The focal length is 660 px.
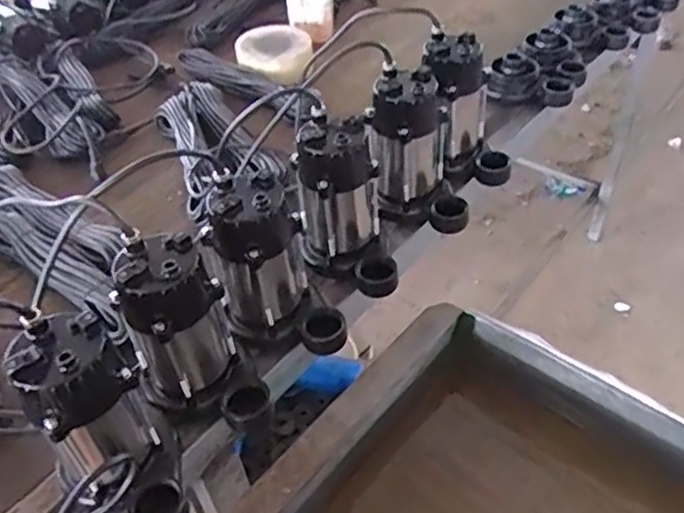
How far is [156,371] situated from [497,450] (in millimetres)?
415

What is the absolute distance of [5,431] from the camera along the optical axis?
71.1cm

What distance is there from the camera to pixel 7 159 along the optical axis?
106.8cm

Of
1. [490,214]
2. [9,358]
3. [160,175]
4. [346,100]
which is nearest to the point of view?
[9,358]

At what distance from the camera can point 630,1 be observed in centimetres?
132.7

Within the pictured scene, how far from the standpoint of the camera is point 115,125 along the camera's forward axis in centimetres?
112.7

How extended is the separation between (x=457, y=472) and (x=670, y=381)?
3.465 feet

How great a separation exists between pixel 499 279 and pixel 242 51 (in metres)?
1.054

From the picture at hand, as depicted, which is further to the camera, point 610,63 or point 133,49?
point 610,63

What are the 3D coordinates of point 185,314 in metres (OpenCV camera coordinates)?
(-0.157, 0.059, 0.665)

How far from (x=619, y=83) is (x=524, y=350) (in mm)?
1792

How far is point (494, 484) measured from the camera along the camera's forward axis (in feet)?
2.572

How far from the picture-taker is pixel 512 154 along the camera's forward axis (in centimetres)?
115.1

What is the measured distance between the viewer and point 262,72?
121.7 centimetres

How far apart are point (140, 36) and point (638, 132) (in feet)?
5.569

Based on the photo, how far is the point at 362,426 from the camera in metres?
0.747

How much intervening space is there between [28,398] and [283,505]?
276 mm

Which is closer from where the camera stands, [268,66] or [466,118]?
[466,118]

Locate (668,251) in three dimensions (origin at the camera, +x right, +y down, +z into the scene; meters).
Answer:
(0.974, -0.015, 1.975)

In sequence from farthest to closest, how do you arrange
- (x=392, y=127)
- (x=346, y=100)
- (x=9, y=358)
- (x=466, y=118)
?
(x=346, y=100)
(x=466, y=118)
(x=392, y=127)
(x=9, y=358)

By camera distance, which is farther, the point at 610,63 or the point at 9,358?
the point at 610,63

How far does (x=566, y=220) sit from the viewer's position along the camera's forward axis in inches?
80.49

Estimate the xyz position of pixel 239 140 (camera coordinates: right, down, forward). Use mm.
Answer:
(-156, -177, 1011)
